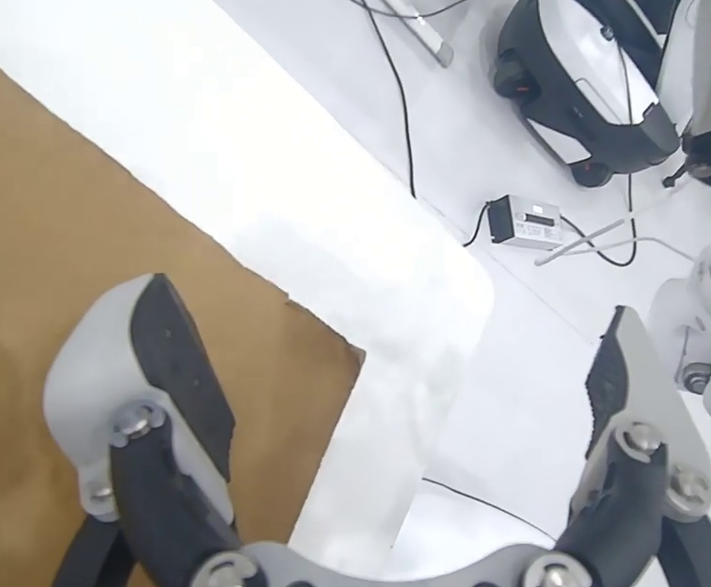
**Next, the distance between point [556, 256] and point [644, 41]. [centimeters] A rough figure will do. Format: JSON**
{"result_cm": 78}

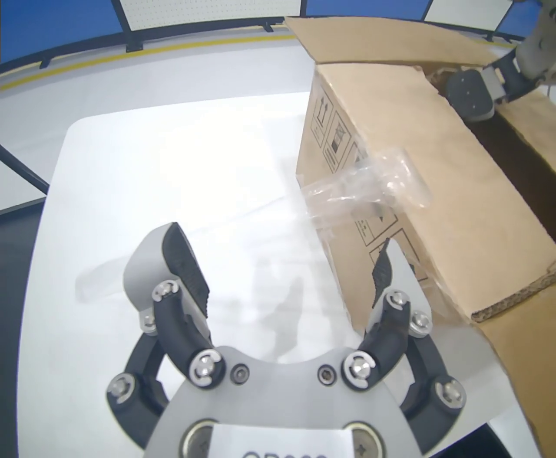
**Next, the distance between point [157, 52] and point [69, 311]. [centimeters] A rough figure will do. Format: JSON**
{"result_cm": 213}

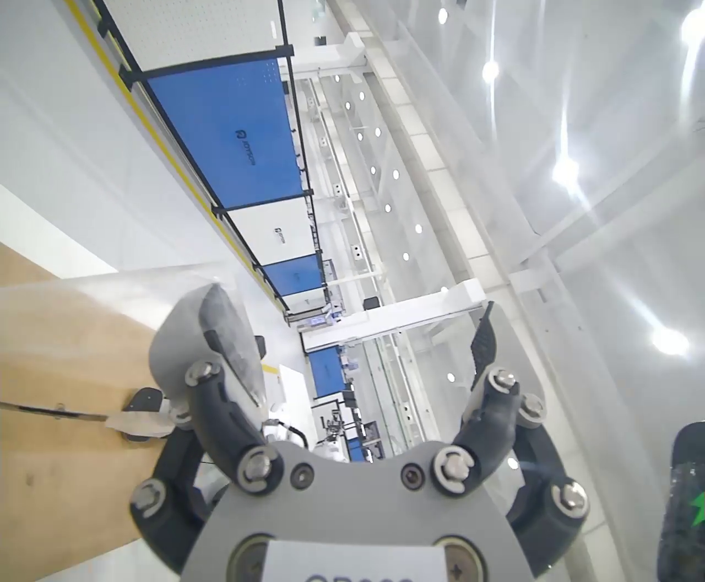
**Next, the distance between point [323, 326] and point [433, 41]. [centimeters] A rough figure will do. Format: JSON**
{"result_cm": 943}

